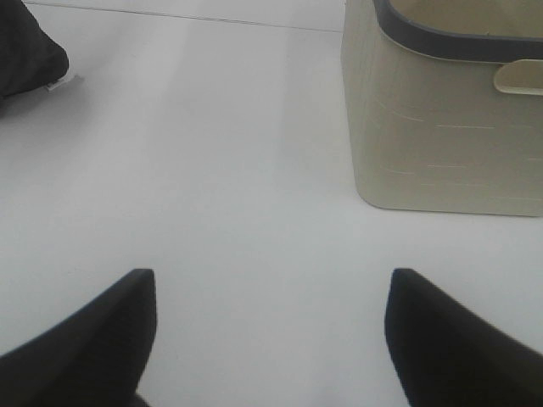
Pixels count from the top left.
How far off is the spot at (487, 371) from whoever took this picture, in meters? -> 0.072m
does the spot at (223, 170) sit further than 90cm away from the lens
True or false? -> false
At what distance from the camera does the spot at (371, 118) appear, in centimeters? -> 39.0cm
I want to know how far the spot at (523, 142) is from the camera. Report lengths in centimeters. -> 35.6cm
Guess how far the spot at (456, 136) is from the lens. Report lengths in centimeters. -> 35.7cm
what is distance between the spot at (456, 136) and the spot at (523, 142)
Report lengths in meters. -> 0.055m
